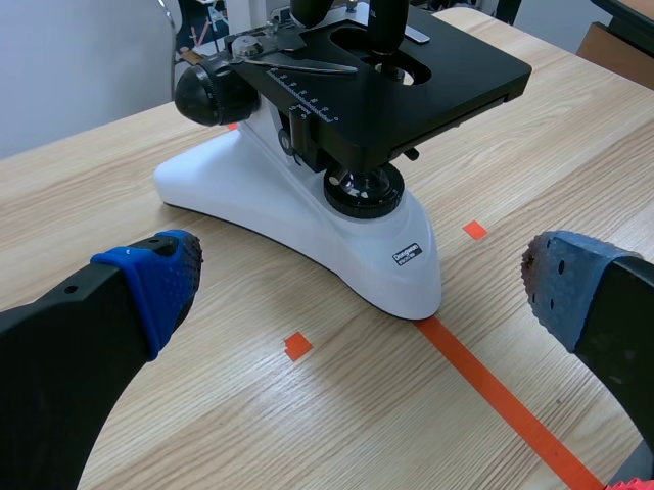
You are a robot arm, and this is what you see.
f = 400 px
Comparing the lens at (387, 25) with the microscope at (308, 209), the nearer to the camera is the lens.
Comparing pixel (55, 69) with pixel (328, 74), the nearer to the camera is pixel (328, 74).
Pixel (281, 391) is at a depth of 30.3 cm.
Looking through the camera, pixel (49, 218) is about 40.5 cm away.
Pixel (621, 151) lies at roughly 48.9 cm from the camera.
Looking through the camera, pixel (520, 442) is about 28.4 cm away.
